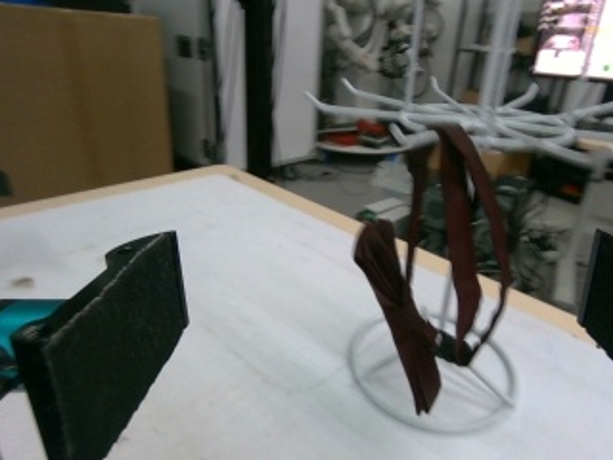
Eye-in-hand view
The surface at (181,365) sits 0.34 m from the camera.
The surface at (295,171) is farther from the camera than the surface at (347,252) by 2.43 m.
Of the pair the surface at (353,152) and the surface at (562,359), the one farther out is the surface at (353,152).
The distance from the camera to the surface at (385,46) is 3.10 m.
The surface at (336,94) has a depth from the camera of 3.17 m.
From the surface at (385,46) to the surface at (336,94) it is 0.52 m.
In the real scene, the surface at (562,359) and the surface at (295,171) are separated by 2.66 m, point to point.
